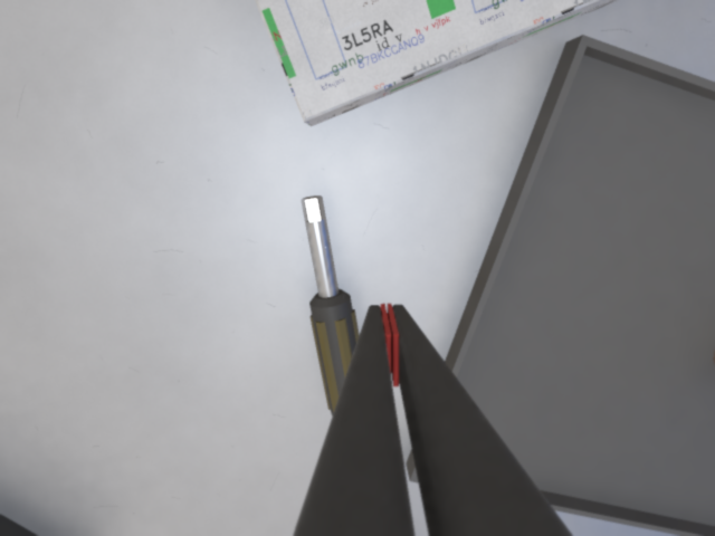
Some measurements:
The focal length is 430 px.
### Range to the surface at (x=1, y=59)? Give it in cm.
17.3 cm.

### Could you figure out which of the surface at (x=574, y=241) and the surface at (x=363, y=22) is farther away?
The surface at (x=574, y=241).

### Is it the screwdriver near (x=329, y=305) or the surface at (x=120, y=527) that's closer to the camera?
The screwdriver near (x=329, y=305).

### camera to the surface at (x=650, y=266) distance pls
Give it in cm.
21.0 cm.

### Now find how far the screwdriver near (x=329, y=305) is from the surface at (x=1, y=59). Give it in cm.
16.8 cm.

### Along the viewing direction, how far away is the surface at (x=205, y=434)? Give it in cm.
22.8 cm.

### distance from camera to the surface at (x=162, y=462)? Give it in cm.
23.2 cm.

